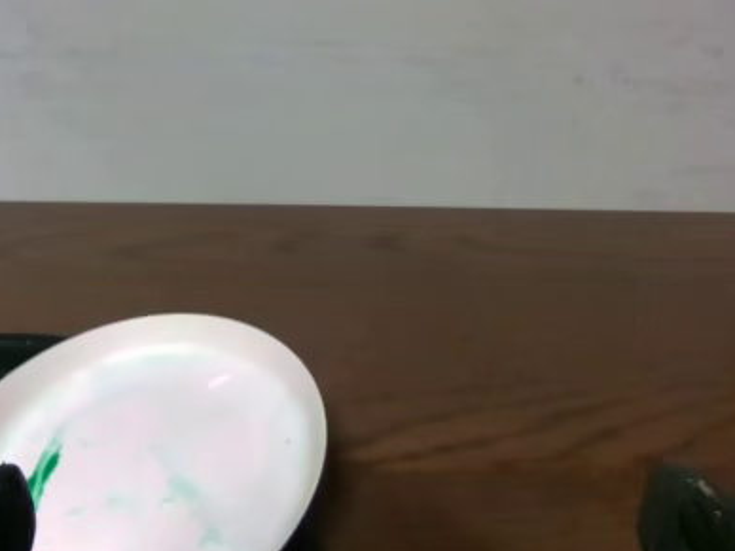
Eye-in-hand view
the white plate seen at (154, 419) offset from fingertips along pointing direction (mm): 181
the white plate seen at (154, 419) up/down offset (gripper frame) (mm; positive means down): 116
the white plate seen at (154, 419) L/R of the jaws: left
